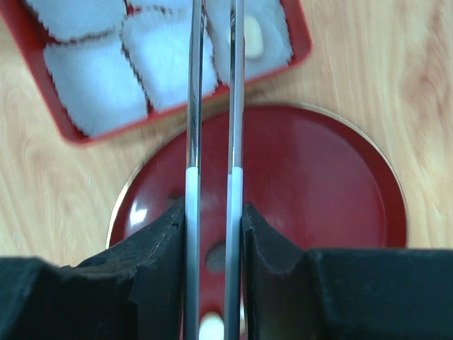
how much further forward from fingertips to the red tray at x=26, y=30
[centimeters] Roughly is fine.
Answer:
15 centimeters
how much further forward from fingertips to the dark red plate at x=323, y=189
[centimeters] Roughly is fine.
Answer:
10 centimeters
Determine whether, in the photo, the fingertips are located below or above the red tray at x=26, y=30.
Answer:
below
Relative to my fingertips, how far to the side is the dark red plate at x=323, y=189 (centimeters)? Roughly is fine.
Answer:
11 centimeters to the right
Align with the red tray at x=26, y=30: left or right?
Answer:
left
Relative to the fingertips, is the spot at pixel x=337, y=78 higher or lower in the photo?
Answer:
higher
